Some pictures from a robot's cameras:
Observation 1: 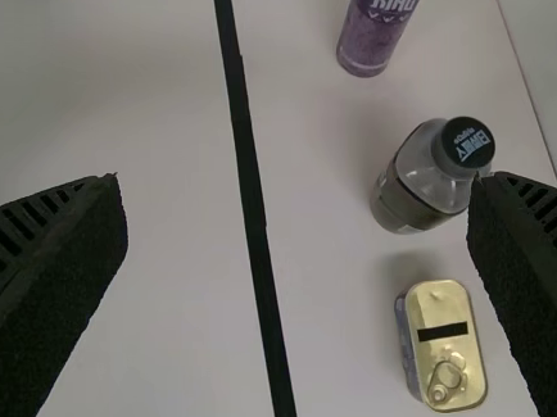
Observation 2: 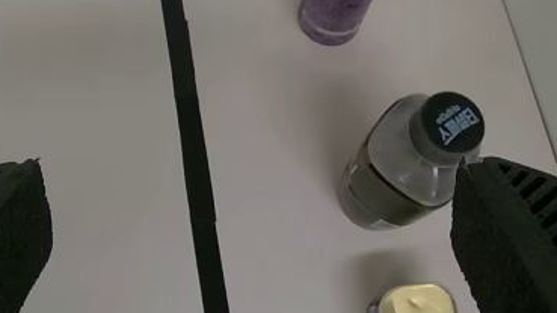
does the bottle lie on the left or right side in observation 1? right
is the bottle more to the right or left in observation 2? right
